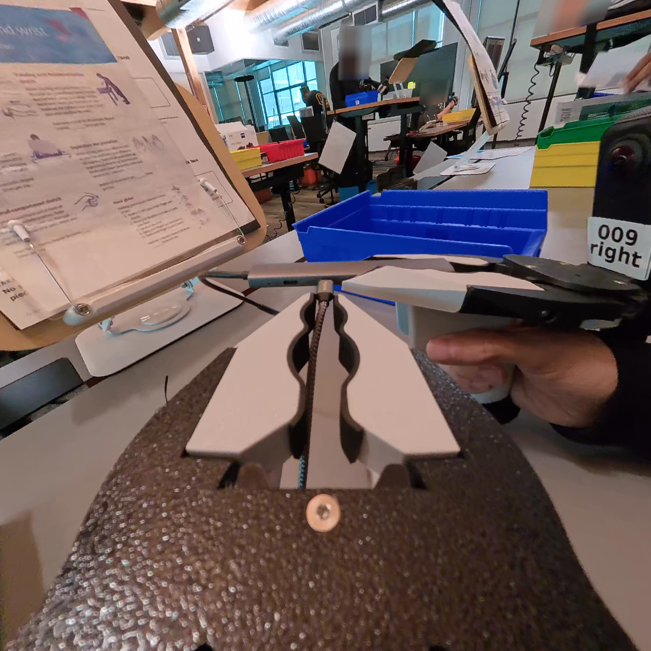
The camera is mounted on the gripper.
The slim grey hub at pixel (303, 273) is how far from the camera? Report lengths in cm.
16.2 cm
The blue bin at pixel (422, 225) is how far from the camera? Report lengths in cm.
47.9 cm
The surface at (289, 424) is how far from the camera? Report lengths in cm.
7.0 cm
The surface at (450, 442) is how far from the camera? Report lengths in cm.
6.6 cm
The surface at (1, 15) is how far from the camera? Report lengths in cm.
26.1 cm
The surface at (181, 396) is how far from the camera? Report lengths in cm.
7.8 cm
